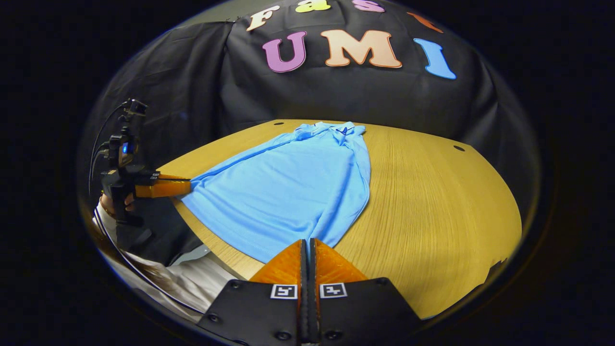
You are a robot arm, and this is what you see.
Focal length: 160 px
How far off is the spot at <404, 229> from whoever took this picture? No need to be exact.

152 mm

Would you say the spot at <178, 147> or the wooden table at <432, 192> is farther from the camera?

the spot at <178, 147>

How far from the camera would you say the light blue polo shirt at <288, 187> is? No need to be exact.

255 mm

What distance is the spot at <379, 130> from the camera at? No need to be exact.

558 mm

Can you tell how far the spot at <196, 214> is from the camera? No need to be exact.

197 mm

